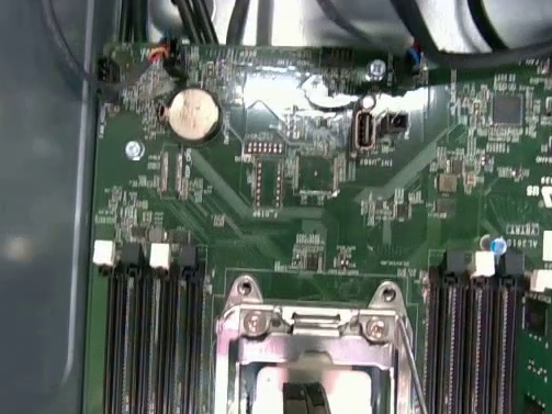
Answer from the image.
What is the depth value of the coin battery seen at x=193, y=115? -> The camera is 168 mm from the coin battery seen at x=193, y=115.
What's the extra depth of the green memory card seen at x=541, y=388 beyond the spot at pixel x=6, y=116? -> The green memory card seen at x=541, y=388 is farther by 21 mm.
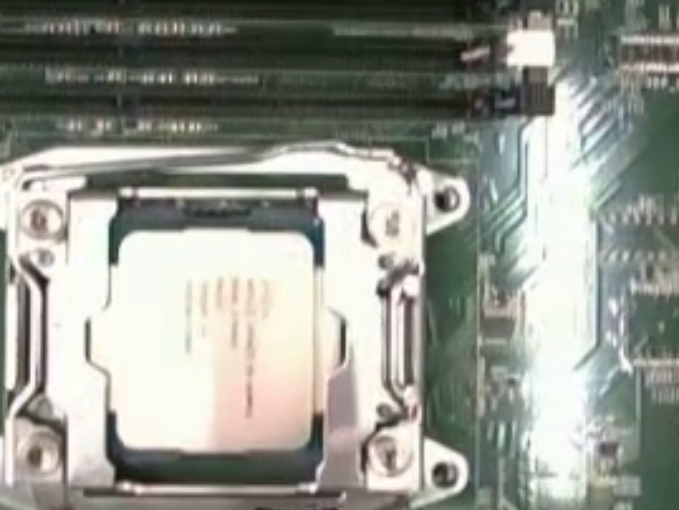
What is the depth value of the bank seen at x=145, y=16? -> The camera is 197 mm from the bank seen at x=145, y=16.
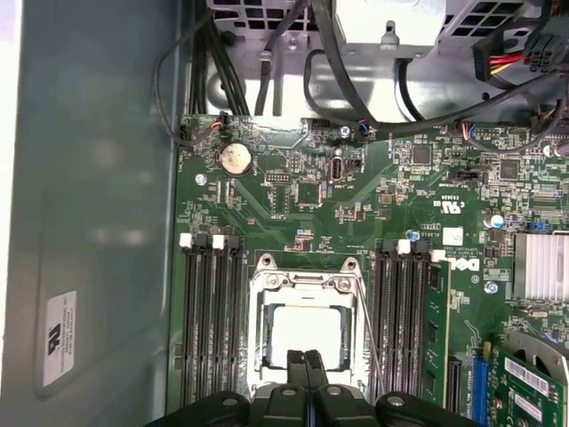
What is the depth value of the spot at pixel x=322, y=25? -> The camera is 163 mm from the spot at pixel x=322, y=25.
